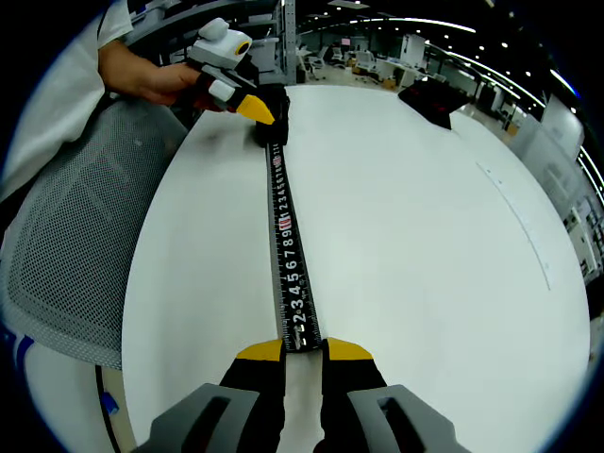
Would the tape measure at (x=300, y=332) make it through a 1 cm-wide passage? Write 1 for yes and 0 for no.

0

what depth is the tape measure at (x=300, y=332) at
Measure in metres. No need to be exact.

0.11 m

